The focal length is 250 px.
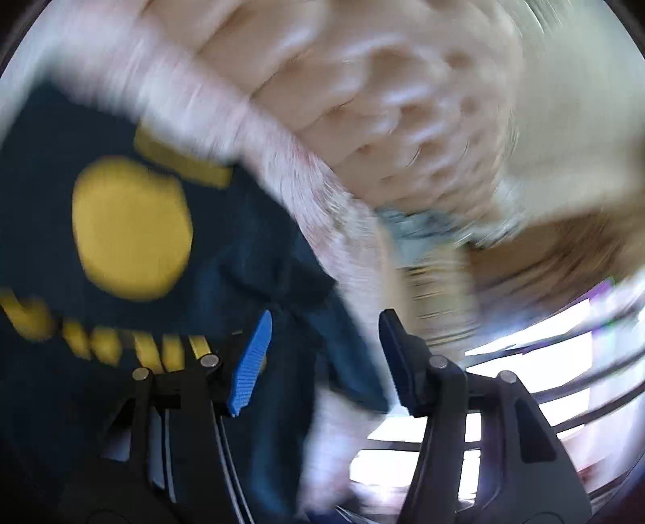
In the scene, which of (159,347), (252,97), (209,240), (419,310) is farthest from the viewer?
(419,310)

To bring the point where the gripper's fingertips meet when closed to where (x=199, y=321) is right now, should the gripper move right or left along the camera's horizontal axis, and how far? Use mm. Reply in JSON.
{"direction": "left", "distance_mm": 98}

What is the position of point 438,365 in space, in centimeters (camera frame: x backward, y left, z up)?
(-7.2, -3.8, -3.7)

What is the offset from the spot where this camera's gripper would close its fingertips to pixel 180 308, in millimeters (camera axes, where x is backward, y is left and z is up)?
(-33, 109, -6)

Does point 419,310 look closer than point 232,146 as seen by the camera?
No

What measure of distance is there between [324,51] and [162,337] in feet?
1.364

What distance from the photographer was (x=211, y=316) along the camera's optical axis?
182mm

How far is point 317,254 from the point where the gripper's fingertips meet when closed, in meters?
0.236

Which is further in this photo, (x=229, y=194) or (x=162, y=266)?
(x=229, y=194)

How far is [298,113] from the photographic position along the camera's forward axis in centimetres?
39.7

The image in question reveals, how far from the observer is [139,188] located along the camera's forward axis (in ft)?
0.517

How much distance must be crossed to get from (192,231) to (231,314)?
0.079m

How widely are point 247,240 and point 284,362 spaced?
0.416 ft

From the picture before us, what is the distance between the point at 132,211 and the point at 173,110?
13.4 cm

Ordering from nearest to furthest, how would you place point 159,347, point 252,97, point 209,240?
point 159,347
point 209,240
point 252,97

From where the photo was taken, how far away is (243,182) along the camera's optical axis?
25.9 cm

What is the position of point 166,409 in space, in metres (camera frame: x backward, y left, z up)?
(-0.060, 0.054, -0.053)

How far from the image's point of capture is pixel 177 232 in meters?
0.180

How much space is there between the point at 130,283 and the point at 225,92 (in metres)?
0.291

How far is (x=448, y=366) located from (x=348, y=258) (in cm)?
39.7

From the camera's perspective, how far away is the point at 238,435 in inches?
6.28

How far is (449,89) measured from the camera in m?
0.354

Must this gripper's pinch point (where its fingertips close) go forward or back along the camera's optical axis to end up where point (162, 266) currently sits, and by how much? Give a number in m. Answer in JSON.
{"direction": "forward", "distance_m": 0.032}

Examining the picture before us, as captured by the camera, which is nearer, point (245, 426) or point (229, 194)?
point (245, 426)

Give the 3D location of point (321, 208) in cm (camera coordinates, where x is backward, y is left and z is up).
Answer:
(-42.9, 0.5, 8.2)

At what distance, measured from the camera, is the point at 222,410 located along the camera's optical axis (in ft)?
0.197

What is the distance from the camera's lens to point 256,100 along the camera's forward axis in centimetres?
35.3
